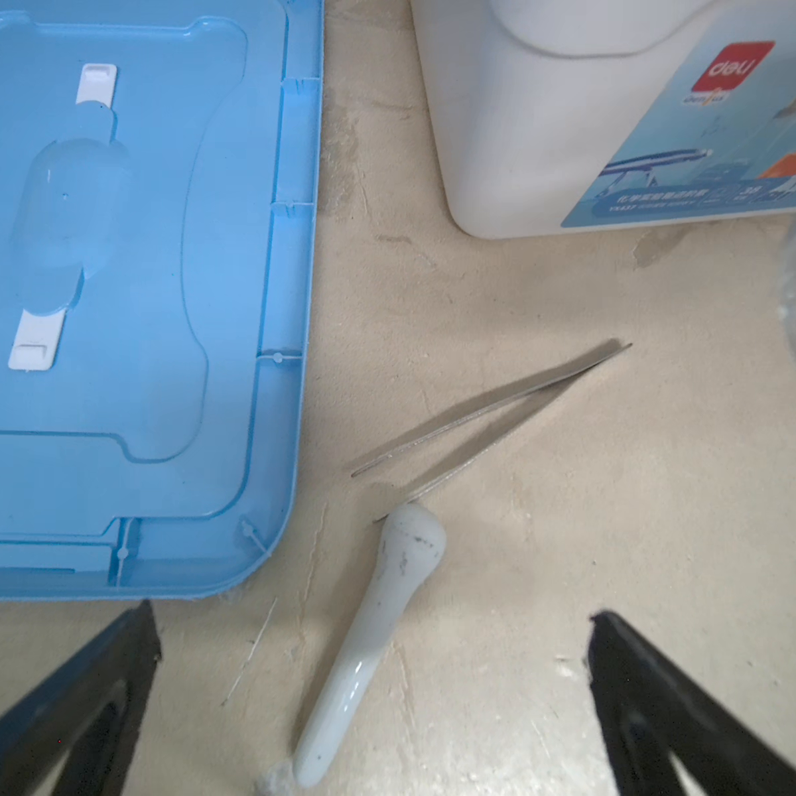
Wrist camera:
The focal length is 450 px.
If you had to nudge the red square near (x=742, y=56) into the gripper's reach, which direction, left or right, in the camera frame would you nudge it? left
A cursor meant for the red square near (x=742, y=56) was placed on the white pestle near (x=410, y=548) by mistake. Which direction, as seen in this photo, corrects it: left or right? right
